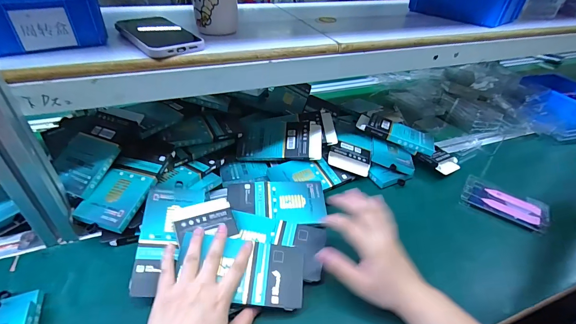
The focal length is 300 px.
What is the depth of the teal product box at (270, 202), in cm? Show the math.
Endpoints: (228, 201), (325, 201)
True span ≈ 15.2 cm
Apparent span = 325 - 228 = 97 px
Distance from the camera = focal length * true span / apparent span = 300 * 15.2 / 97 = 47.0 cm
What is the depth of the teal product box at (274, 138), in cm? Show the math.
Endpoints: (238, 142), (322, 142)
True span ≈ 15.7 cm
Apparent span = 322 - 238 = 84 px
Distance from the camera = focal length * true span / apparent span = 300 * 15.7 / 84 = 56.1 cm
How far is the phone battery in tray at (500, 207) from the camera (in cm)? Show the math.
Endpoints: (463, 187), (549, 221)
True span ≈ 16.0 cm
Apparent span = sqrt((549 - 463)^2 + (221 - 187)^2) = 92 px
Distance from the camera = focal length * true span / apparent span = 300 * 16.0 / 92 = 52.2 cm
